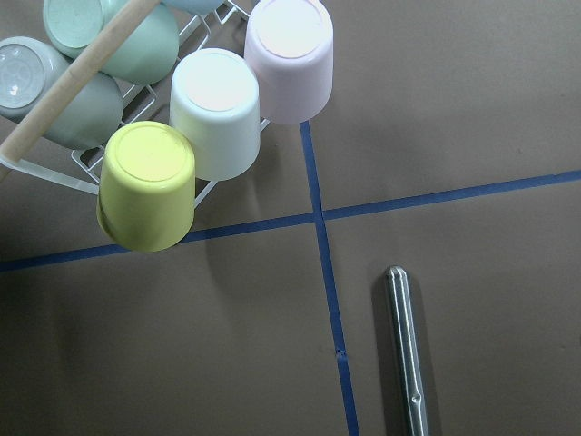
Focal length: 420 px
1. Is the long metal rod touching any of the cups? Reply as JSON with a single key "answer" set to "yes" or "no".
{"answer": "no"}
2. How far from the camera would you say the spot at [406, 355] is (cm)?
38.4 cm
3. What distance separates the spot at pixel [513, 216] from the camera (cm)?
40.8 cm
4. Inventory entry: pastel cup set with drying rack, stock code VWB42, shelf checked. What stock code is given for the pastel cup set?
VWB42
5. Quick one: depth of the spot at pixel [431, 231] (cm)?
41.1 cm
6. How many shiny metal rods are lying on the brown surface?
There is one shiny metal rod on the surface.
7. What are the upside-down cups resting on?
The cups are resting on a white wire rack.
